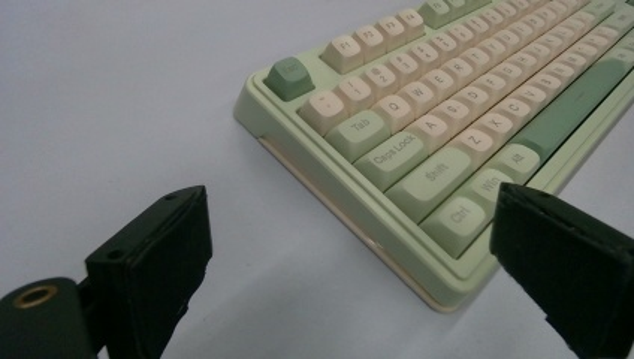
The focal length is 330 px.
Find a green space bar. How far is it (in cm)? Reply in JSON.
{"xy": [546, 130], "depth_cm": 15.8}
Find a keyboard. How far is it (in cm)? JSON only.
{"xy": [465, 97], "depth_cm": 16.6}
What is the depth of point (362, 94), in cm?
15.6
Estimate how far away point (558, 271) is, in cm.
7.0
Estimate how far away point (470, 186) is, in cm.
13.3
